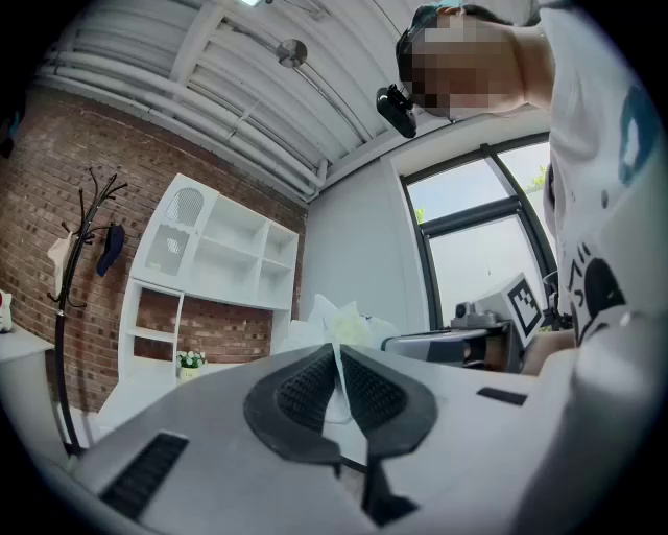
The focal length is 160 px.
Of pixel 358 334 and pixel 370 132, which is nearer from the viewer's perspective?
pixel 358 334

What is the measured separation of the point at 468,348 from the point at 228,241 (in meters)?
1.377

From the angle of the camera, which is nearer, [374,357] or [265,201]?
[374,357]

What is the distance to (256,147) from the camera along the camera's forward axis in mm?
1152

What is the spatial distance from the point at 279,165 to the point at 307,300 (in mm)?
1343

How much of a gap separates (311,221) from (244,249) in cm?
92.1

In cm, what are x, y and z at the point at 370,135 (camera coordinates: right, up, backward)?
(38.1, 141.0, -137.0)

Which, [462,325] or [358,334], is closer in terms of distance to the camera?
[358,334]

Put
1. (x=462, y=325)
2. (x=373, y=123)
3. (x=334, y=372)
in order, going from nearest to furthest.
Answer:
(x=334, y=372), (x=462, y=325), (x=373, y=123)

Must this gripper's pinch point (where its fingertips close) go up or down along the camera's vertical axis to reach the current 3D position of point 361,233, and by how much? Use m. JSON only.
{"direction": "up", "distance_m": 0.343}

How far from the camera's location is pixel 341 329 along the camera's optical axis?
0.410 feet

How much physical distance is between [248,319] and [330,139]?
1945mm

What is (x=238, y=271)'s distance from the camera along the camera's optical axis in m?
1.107

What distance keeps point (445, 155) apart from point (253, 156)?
183.8 cm

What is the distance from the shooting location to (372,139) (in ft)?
4.617

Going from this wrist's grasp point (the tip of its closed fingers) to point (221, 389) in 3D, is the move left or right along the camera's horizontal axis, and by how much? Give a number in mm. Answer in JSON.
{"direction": "left", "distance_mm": 52}

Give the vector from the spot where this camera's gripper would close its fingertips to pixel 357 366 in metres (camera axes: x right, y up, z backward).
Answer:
(0.006, -0.007, 0.024)

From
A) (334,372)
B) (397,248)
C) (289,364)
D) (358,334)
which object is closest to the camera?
(289,364)

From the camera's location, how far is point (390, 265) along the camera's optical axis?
105.7 cm

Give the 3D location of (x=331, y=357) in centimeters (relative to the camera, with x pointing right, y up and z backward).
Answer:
(-0.2, -6.3, -10.1)

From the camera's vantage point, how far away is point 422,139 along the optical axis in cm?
113.1

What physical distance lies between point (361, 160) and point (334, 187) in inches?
17.85

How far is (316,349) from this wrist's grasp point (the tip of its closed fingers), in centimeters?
2.3

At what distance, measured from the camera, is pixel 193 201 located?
2.329 ft

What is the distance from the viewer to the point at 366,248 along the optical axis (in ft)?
4.045

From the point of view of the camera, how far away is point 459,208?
42.39 inches

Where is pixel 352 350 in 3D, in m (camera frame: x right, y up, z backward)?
(0.012, -0.056, -0.099)
